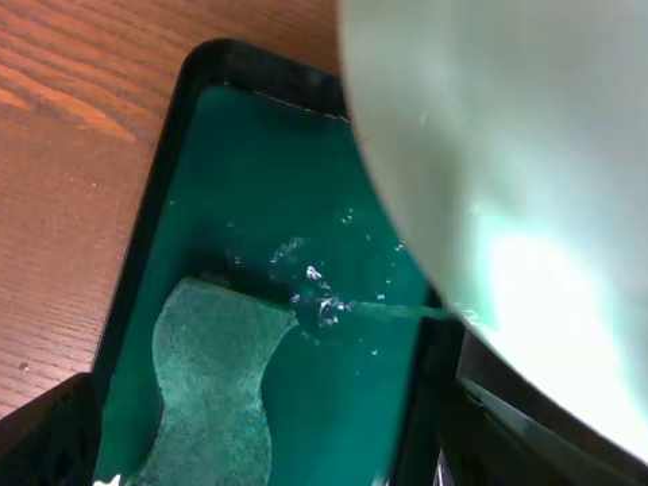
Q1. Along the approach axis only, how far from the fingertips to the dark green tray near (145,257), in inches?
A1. 6

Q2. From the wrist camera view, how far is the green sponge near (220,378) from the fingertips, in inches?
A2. 6

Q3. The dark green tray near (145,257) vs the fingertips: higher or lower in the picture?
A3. higher

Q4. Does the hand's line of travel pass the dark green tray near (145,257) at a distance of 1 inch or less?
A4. nope

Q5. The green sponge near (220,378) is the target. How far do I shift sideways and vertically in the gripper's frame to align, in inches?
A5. left 1 / down 4

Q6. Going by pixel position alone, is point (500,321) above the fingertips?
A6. yep

